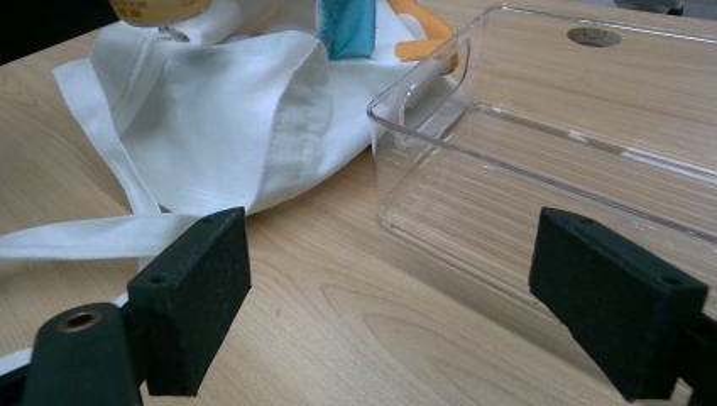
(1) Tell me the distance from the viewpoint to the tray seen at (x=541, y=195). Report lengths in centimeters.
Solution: 14.3cm
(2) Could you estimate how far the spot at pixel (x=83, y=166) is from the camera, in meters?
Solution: 0.288m
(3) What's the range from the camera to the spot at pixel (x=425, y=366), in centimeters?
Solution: 16.6cm
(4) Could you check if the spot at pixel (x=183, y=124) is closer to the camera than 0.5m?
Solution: yes
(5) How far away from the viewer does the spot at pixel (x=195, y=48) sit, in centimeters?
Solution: 28.2cm
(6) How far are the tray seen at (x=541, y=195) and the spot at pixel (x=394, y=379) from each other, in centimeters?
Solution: 10.0cm
